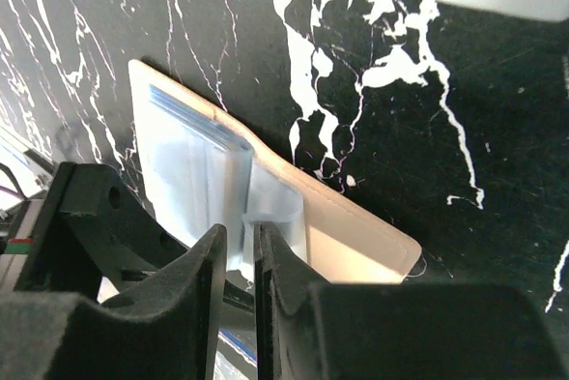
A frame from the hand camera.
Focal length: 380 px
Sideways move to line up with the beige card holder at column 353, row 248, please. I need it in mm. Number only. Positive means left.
-44
